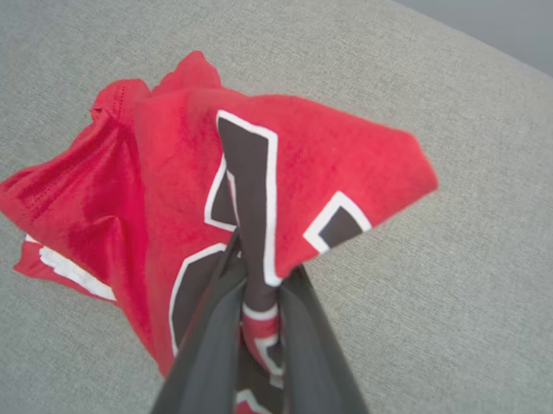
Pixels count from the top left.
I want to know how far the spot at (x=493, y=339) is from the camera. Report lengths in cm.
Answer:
22
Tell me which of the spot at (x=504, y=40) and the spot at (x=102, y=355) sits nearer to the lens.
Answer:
spot at (x=102, y=355)
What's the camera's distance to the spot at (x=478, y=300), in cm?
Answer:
22
